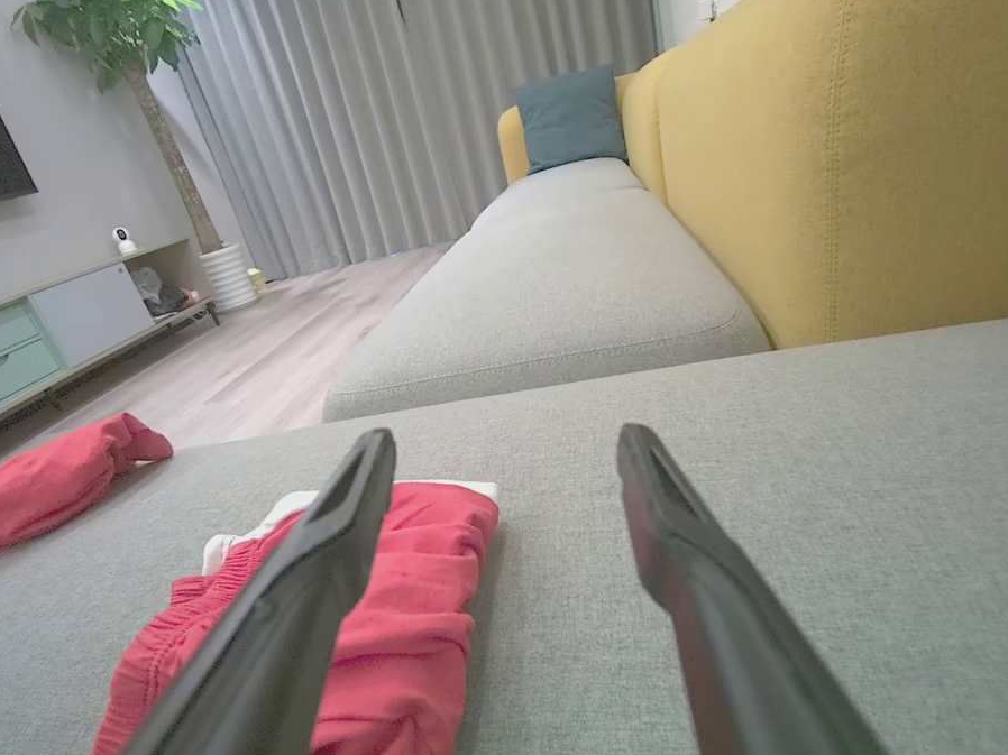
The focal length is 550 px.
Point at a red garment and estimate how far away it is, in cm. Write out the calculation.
Position in the image: (36, 491)
Edges: (14, 458), (46, 530)
Span in the image = √((46 - 14)² + (530 - 458)²) = 79 px
Physical span ≈ 6.7 cm
Depth = focal length × physical span / span in the image = 550 × 6.7 / 79 = 46.6 cm
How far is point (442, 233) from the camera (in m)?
3.842
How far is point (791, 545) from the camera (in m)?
0.240
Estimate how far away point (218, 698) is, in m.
0.059
